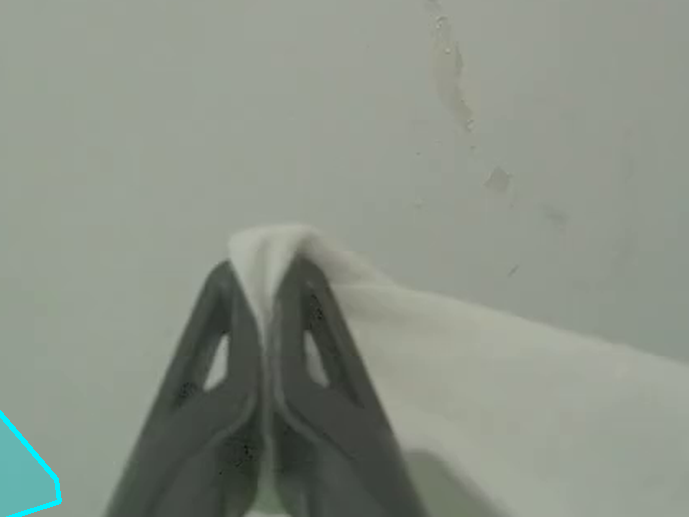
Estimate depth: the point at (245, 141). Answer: 50.7 centimetres
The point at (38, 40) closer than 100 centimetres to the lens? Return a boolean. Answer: true
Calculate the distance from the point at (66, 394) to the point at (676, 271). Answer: 41.2 centimetres
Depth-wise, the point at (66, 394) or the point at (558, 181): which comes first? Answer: the point at (66, 394)
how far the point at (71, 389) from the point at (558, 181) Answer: 34.1 centimetres
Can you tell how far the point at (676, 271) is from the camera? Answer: 58.4 centimetres
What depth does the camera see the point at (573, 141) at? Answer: 56.2 centimetres
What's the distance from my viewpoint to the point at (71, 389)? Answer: 48.3 centimetres
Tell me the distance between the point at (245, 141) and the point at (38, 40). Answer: 13.9 centimetres
